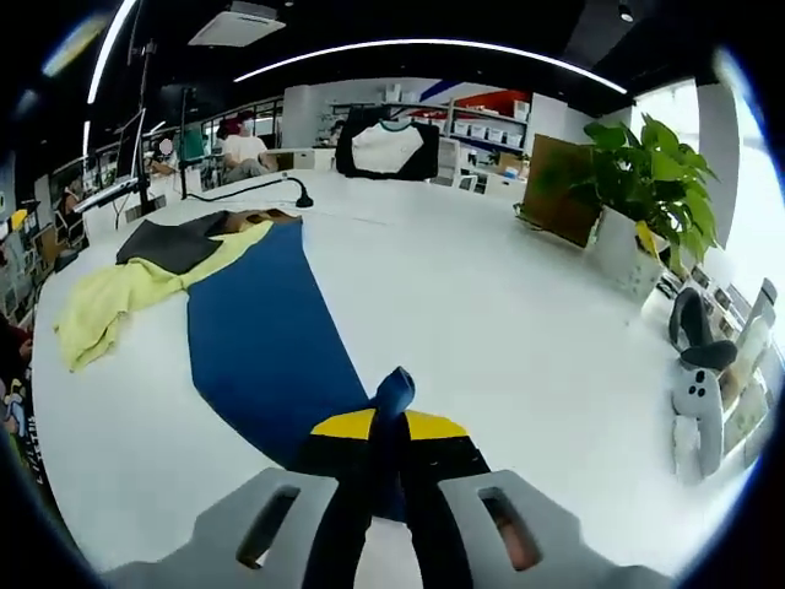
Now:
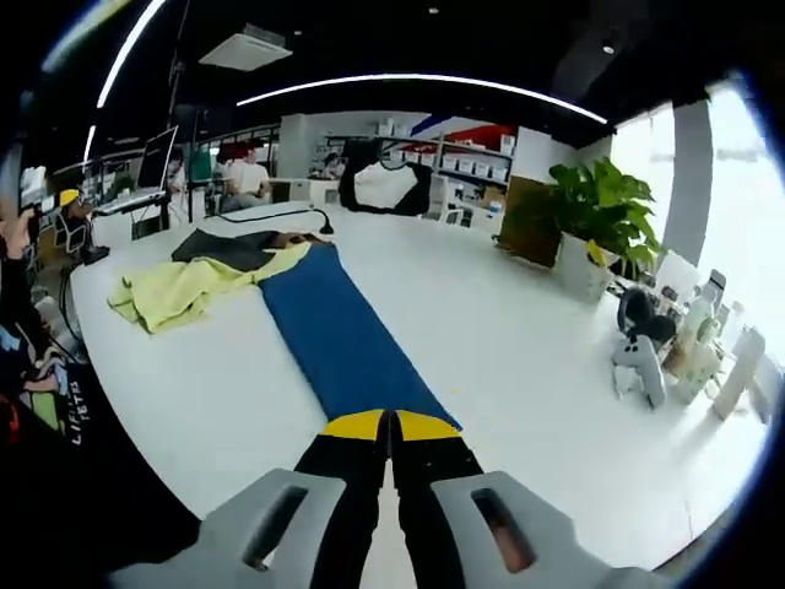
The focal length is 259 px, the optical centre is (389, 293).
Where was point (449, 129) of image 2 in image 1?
[459, 94]
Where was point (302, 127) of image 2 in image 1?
[306, 97]
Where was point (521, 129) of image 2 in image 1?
[536, 95]
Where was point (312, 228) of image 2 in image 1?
[287, 201]
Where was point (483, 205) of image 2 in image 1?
[499, 171]
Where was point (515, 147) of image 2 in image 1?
[530, 113]
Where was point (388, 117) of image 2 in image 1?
[395, 83]
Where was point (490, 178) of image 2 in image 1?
[504, 144]
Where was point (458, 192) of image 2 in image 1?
[471, 157]
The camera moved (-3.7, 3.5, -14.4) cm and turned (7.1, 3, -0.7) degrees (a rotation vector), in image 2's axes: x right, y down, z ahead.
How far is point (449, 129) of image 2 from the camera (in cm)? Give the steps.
Match in image 1: (459, 94)
Lens distortion: too large to triangulate
Depth ≈ 432.4 cm
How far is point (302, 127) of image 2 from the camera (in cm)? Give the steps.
Match in image 1: (306, 97)
Lens distortion: too large to triangulate
Depth ≈ 508.8 cm
